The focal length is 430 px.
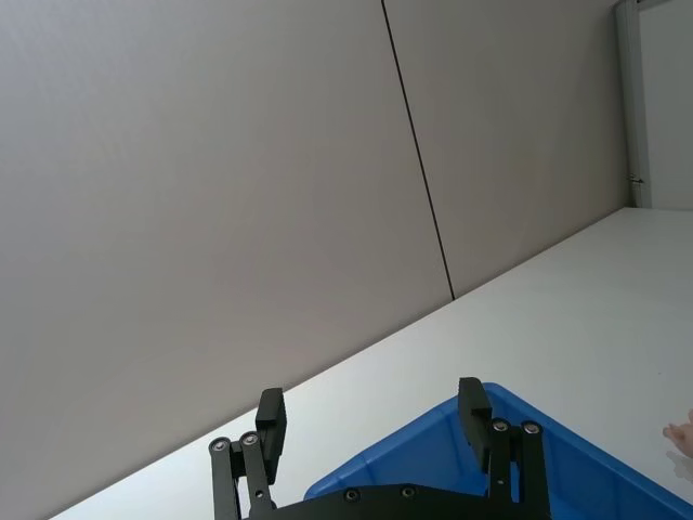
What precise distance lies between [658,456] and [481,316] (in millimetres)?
277

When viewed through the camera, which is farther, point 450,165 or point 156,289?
point 450,165

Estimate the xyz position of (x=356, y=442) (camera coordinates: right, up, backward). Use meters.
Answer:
(0.009, -0.190, -0.429)

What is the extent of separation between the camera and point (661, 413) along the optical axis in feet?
1.190

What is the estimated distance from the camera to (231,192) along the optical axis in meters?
0.492

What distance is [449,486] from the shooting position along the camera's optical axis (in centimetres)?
34.2

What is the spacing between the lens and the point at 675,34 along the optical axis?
2.116ft

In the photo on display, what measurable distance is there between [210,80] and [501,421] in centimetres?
44.9

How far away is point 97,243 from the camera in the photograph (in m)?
0.439

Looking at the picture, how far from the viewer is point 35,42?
1.290 ft

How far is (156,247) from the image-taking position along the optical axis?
0.464 m

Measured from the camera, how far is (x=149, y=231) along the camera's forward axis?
1.508 feet

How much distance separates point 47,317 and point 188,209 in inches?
6.95

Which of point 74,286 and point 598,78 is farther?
point 598,78

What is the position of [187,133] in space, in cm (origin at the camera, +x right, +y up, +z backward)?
(-17.5, 13.0, -46.2)

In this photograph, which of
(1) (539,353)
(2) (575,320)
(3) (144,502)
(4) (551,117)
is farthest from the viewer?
(4) (551,117)

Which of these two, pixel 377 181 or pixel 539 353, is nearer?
pixel 539 353

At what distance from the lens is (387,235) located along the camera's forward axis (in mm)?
594

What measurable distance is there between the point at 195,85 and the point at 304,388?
38.1 cm

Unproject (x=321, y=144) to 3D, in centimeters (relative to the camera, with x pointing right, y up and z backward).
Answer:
(-3.4, 13.6, -53.2)

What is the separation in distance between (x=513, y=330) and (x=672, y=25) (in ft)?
1.765

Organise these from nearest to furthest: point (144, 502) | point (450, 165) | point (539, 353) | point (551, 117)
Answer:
point (144, 502) → point (539, 353) → point (450, 165) → point (551, 117)

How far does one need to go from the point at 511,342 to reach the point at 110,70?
53.1 centimetres
